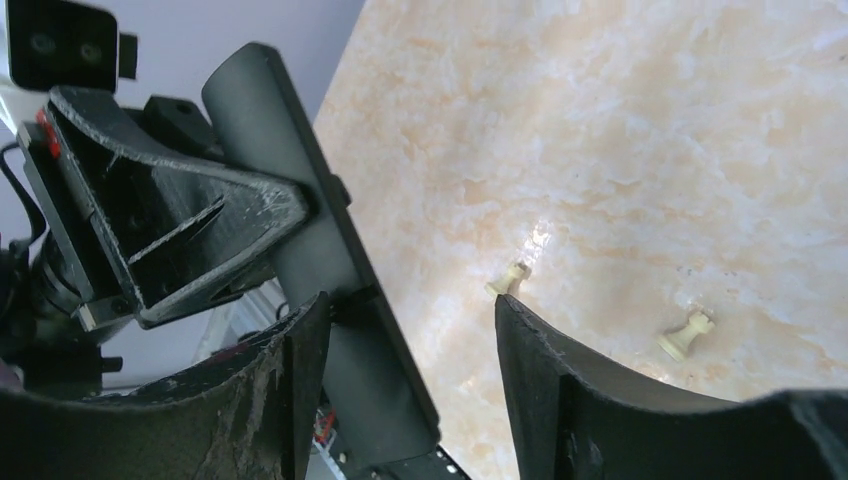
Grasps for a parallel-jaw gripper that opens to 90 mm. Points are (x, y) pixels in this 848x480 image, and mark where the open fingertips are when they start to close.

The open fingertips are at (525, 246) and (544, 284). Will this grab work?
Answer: No

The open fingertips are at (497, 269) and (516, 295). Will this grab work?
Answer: Yes

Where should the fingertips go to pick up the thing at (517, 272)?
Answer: [[497, 268], [515, 295]]

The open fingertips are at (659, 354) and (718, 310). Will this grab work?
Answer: Yes

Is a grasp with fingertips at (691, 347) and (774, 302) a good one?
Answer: No

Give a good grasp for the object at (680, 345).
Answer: [[654, 357], [728, 313]]

